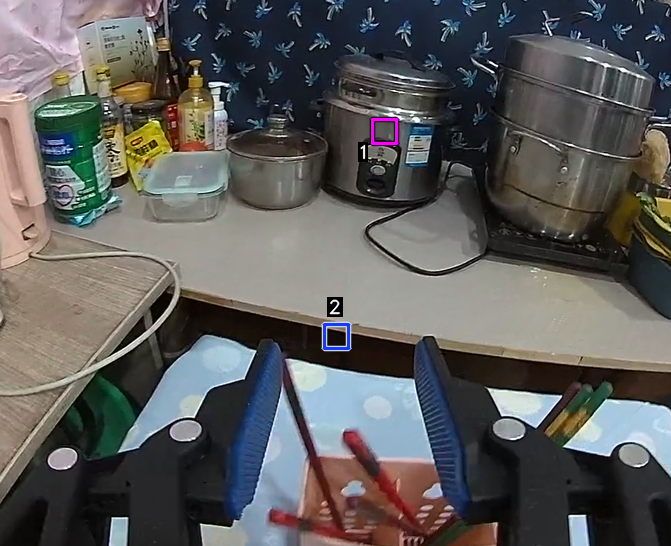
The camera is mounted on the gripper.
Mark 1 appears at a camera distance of 70 centimeters.
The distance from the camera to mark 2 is 57 centimeters.
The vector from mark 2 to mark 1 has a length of 36 centimeters.
